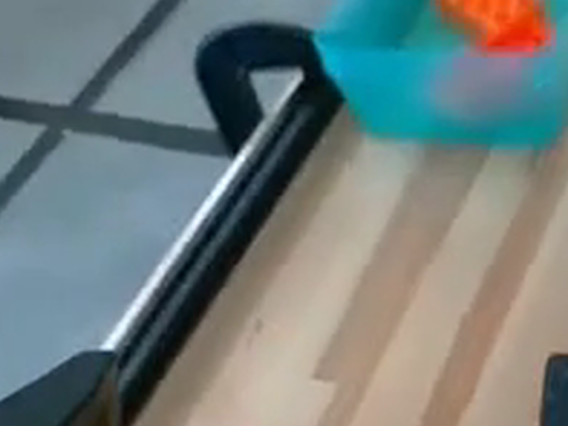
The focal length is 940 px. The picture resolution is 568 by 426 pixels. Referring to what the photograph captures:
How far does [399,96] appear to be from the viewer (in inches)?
19.05

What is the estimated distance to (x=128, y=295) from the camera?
173.5 cm

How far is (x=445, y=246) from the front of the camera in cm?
44.6

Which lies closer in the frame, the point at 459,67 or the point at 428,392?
the point at 428,392

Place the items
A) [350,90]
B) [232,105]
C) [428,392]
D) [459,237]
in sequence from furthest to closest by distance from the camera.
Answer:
[232,105] > [350,90] > [459,237] > [428,392]

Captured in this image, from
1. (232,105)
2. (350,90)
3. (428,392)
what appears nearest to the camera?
(428,392)

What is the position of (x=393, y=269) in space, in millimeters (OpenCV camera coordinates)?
(52, 27, 445)

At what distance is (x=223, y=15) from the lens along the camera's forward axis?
2.34 m

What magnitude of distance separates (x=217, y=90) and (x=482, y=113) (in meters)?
0.18

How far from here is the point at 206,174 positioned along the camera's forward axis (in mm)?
1924

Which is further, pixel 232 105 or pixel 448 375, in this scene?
pixel 232 105

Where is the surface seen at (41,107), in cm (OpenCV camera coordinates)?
(-60.8, -26.2, 233.3)

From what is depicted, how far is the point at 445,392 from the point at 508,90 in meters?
0.15

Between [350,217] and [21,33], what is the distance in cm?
233.7

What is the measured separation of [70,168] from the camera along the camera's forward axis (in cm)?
208.3

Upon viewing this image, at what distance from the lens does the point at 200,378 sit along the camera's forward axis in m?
0.43

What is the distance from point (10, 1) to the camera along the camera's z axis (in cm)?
280.4

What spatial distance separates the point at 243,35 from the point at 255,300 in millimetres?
171

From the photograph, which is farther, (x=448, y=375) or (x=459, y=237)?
(x=459, y=237)

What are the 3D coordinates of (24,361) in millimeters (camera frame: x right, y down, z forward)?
(-479, 274, 1704)

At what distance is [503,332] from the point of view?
0.40 metres

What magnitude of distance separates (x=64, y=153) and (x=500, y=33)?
1730 millimetres

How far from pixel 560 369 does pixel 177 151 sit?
193.7cm
